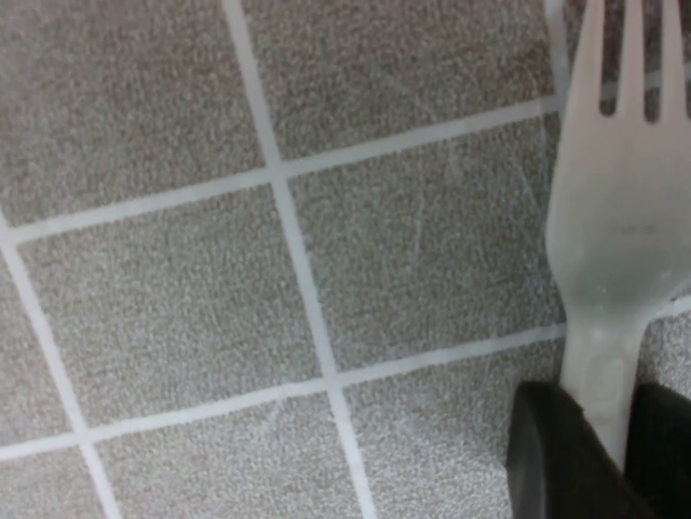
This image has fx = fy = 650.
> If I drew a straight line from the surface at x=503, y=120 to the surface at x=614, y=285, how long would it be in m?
0.031 m.
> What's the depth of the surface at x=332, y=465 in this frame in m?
0.121 m.
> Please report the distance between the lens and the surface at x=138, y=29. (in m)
0.102 m.
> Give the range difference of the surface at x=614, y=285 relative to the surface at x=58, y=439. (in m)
-0.024 m.
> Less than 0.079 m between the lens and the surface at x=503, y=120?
Nope.
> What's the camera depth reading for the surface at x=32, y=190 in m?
0.109 m.
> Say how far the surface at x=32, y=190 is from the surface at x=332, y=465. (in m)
0.071 m.
